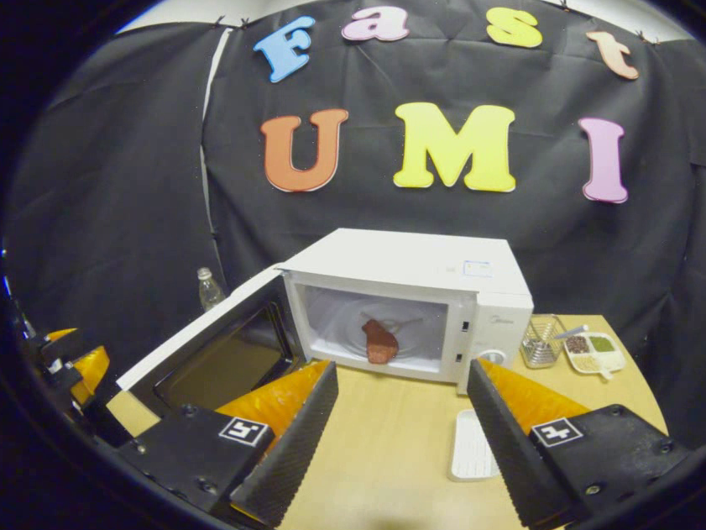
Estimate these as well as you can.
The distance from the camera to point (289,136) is 80.8cm.
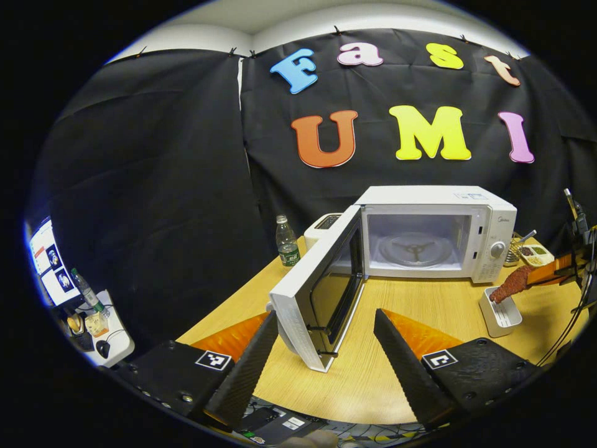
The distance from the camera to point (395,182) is 75.5cm.
